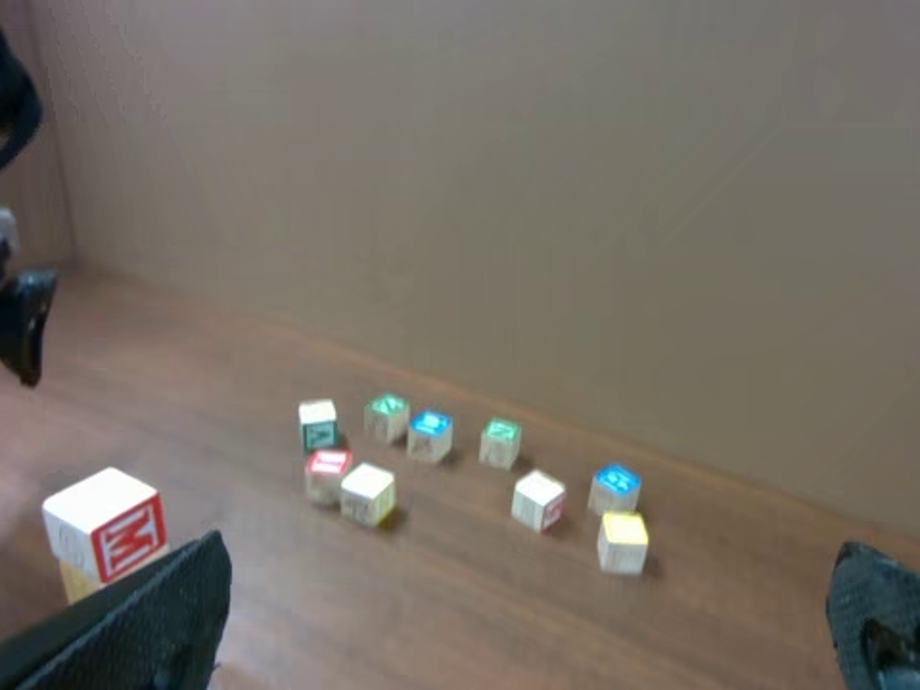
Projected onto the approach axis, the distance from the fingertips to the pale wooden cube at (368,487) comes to 31 centimeters.
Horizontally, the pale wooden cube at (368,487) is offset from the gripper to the left.
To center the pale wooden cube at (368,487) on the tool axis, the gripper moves 12 centimeters left and 22 centimeters down.
